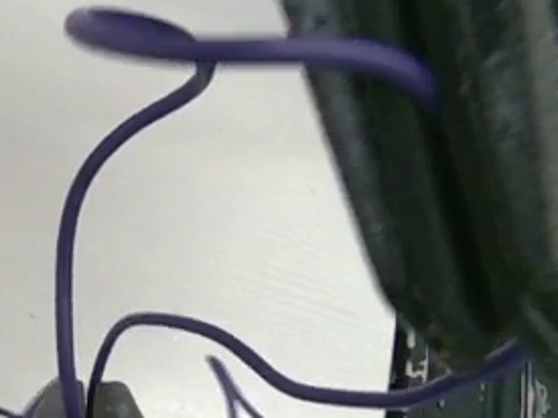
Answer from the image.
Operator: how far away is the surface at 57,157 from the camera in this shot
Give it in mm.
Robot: About 435 mm.
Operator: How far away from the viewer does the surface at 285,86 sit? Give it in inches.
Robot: About 19.6 in.
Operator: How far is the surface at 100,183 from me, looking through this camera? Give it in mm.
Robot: About 435 mm.
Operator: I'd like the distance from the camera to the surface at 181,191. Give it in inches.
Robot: About 17.6 in.
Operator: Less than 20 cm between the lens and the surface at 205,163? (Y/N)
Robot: N.
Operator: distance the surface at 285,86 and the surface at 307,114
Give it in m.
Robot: About 0.021 m.
